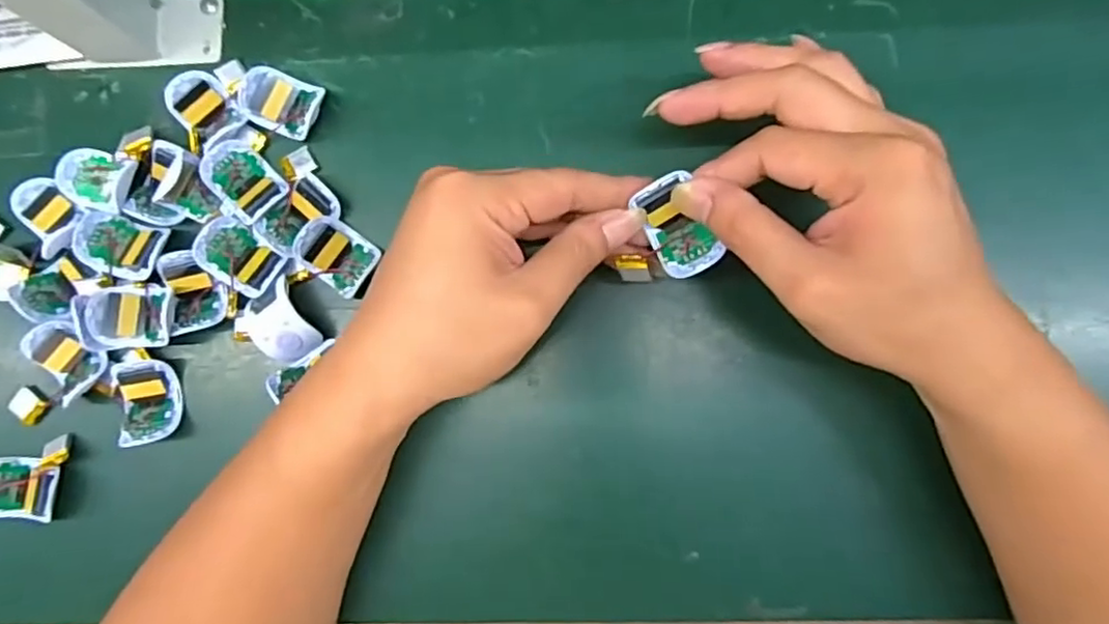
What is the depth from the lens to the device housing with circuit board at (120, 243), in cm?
34.8
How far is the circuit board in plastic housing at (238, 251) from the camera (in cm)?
34.6
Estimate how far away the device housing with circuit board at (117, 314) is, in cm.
34.2
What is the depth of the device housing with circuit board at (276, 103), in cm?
35.9
